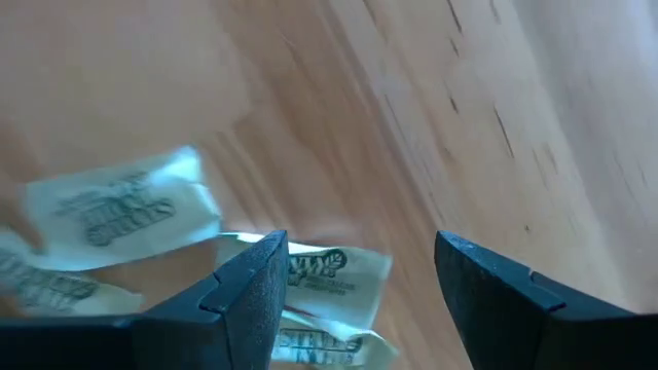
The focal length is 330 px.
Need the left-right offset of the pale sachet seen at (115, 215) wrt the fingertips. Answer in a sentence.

Compared with the fingertips, the pale sachet seen at (115, 215) sits off to the side by 8.7 cm left.

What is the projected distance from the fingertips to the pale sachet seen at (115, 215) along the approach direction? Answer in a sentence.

The gripper's remaining advance to be level with the pale sachet seen at (115, 215) is 0.9 cm.

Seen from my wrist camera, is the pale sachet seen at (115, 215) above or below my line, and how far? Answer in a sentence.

The up/down offset of the pale sachet seen at (115, 215) from the tool axis, in the tool frame, is 0.5 cm up.

